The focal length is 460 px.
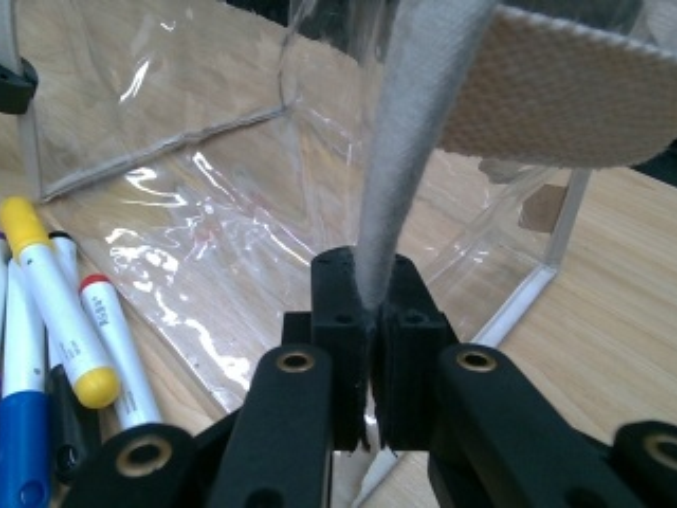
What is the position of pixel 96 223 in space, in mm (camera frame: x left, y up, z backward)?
(140, 18, -260)

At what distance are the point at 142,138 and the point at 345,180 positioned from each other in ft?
0.494

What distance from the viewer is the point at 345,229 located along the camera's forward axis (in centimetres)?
28.4

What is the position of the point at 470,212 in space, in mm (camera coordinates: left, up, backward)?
(-87, 27, -308)

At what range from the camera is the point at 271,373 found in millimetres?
67

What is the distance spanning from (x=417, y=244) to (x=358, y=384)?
0.692 ft

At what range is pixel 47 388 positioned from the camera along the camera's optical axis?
6.87 inches

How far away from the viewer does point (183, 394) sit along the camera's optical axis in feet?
0.634

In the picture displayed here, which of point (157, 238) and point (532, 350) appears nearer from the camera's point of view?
point (532, 350)

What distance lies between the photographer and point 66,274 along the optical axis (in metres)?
0.213

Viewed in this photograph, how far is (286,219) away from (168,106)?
0.162m

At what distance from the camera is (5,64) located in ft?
0.697

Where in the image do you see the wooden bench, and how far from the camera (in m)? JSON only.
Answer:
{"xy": [659, 307], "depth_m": 0.269}

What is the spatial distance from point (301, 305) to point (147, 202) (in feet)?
0.403

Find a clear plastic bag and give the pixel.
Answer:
(193, 138)

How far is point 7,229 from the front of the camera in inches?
8.77

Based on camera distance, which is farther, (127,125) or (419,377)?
(127,125)

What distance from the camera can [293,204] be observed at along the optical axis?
296 mm
